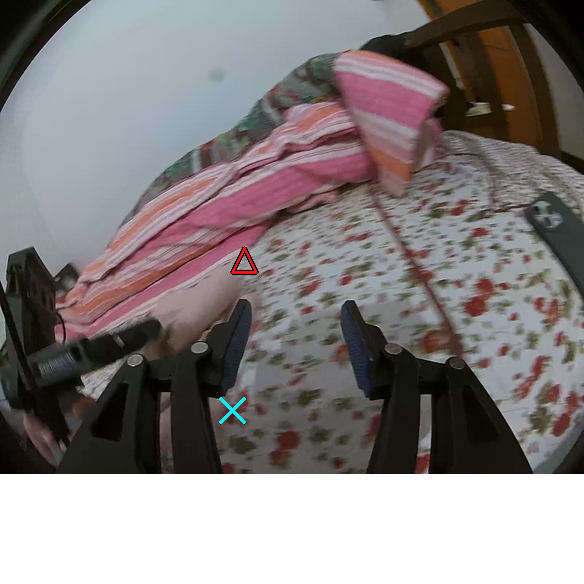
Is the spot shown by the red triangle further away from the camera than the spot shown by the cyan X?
Yep.

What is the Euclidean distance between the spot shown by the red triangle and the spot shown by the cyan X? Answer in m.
0.316

